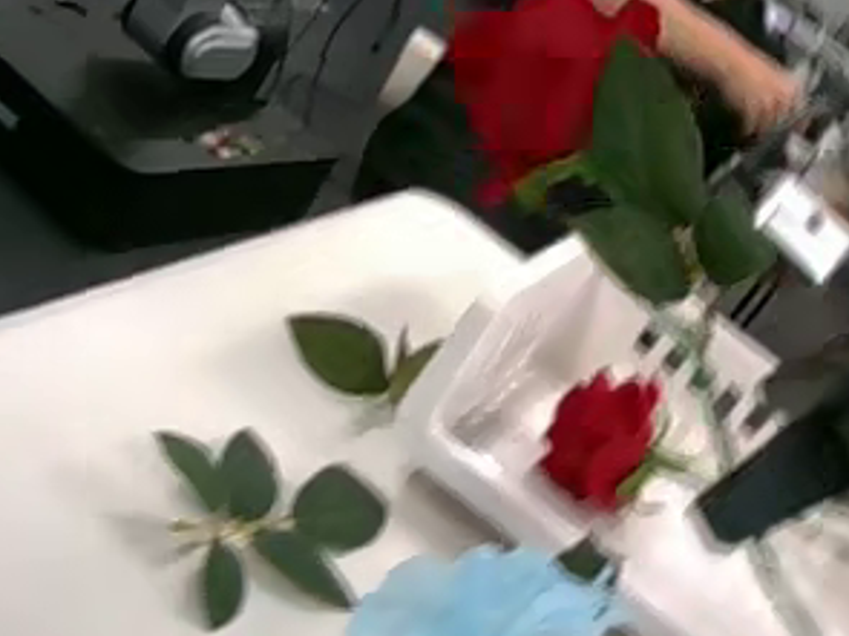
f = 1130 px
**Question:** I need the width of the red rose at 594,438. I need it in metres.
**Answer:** roughly 0.066 m

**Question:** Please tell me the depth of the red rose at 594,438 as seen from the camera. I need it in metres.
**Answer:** roughly 0.708 m

